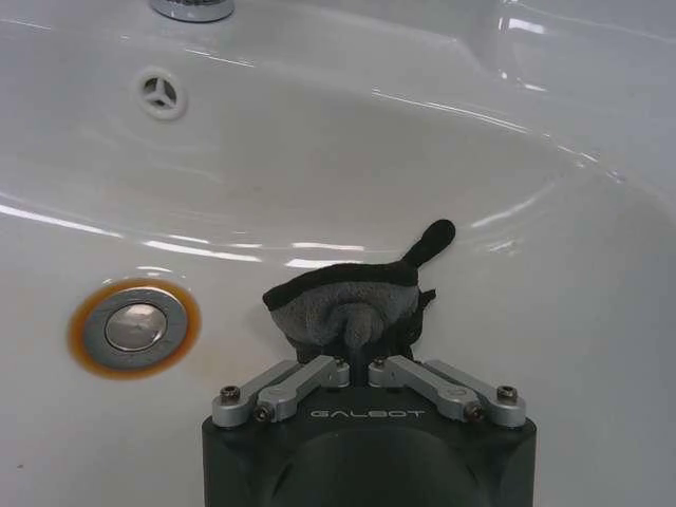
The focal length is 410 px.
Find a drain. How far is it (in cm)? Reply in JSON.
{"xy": [135, 324], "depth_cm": 25.2}
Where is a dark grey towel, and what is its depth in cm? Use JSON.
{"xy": [340, 301], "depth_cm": 19.8}
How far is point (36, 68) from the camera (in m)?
0.226
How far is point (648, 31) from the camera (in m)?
0.268
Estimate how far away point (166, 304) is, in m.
0.262
